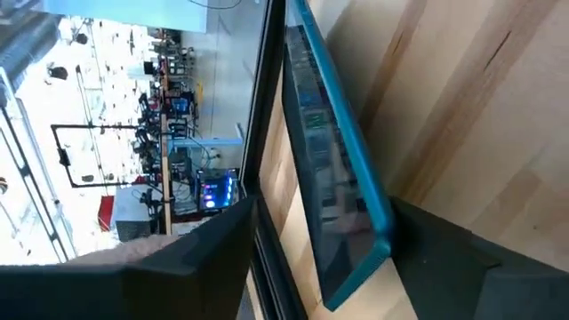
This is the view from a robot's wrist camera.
The 3D distance between the spot at (x=534, y=40) and the spot at (x=196, y=186) comes to 325.5 centimeters.
The spot at (x=483, y=249) is at a depth of 6.7 centimeters.
The distance from the camera to the spot at (x=534, y=40) is 9.6 centimeters.
The estimated depth of the spot at (x=196, y=186) from the camera is 315.2 centimeters.
Relative to the camera, the spot at (x=452, y=213) sits at a depth of 12.6 centimeters.
Of the spot at (x=195, y=176) and the spot at (x=274, y=264), the one farther from the camera is the spot at (x=195, y=176).
The depth of the spot at (x=391, y=187) is 15.9 centimeters.
